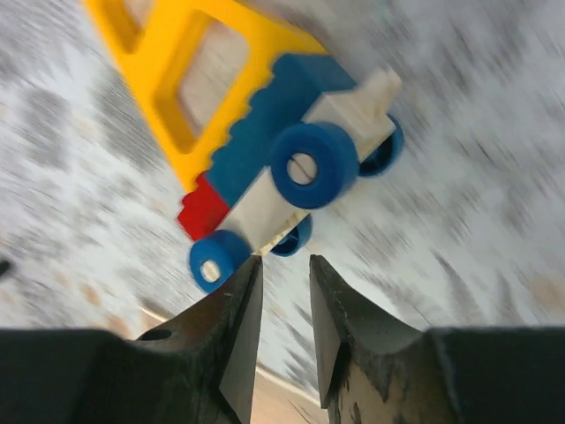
In the approach direction, what's the distance between the fingertips and the yellow toy at (x=153, y=50), in inches?
3.8 inches
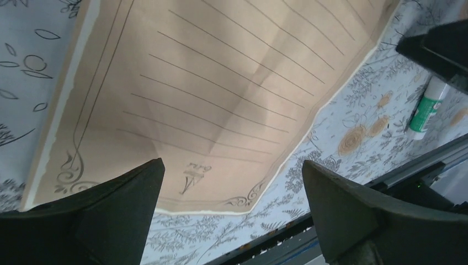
In the approach direction, what's the distance between the fingertips and the tan lined paper sheet at (x=208, y=77), in inches?
1.5 inches
